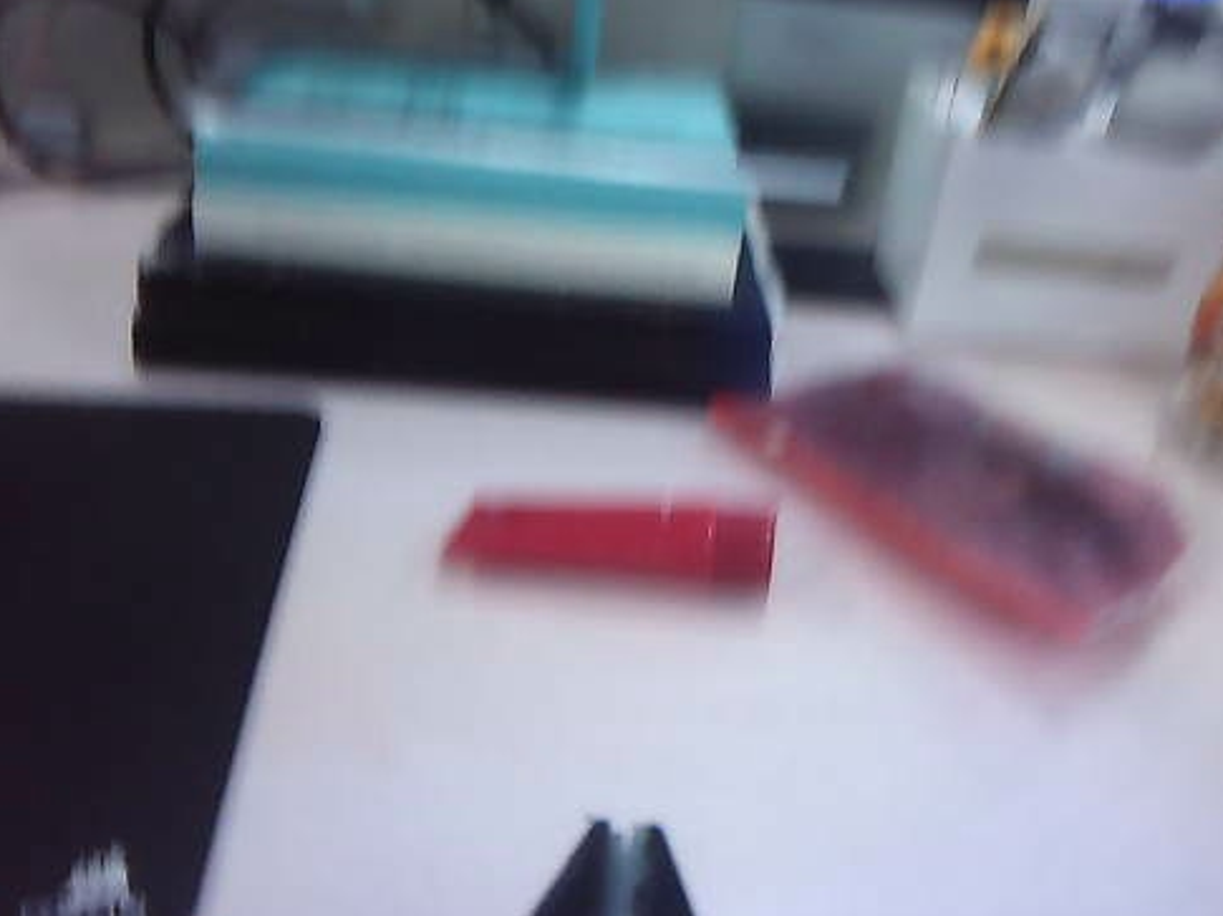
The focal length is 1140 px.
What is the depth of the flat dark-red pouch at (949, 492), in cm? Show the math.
Physical size ~ 19.2 cm
Edge pixels: (762, 402), (1154, 592)
Size in the image = sqrt((1154 - 762)**2 + (592 - 402)**2) = 436 px
Distance from the camera = focal length * physical size / size in the image = 1140 * 19.2 / 436 = 50.2 cm
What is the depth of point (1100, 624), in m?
0.419
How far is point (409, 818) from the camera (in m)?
0.337
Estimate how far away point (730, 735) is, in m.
0.381
